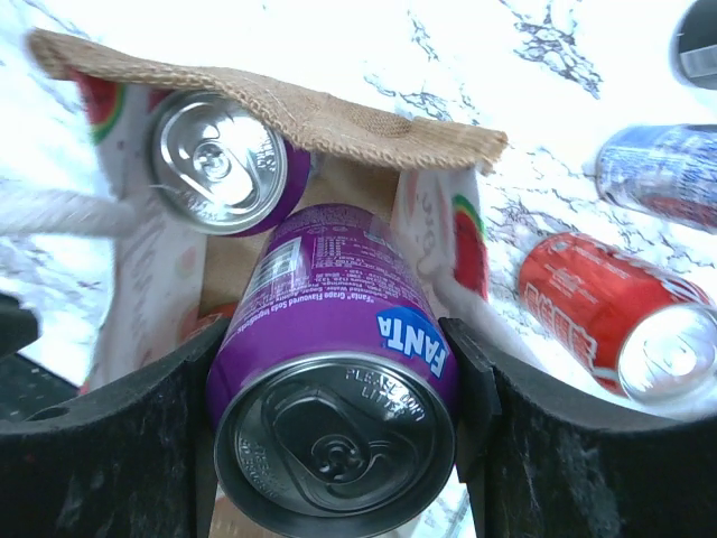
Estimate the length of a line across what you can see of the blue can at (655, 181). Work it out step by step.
Actual size: about 5.1 cm
Endpoints: (655, 126), (655, 215)
Size in pixels = 215 - 126 = 89 px
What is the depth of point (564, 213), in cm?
29.1
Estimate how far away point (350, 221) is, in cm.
14.8
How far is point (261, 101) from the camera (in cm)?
12.0
